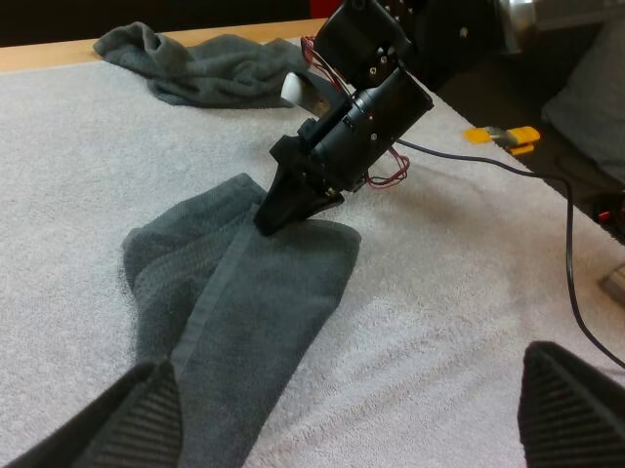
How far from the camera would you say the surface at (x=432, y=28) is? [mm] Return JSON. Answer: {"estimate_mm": 418}
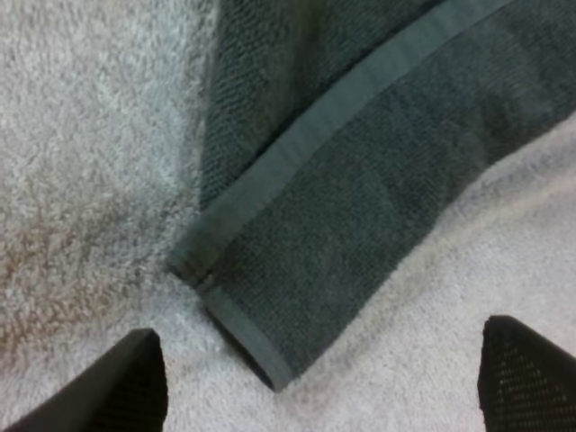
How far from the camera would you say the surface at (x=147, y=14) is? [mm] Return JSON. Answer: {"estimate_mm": 184}
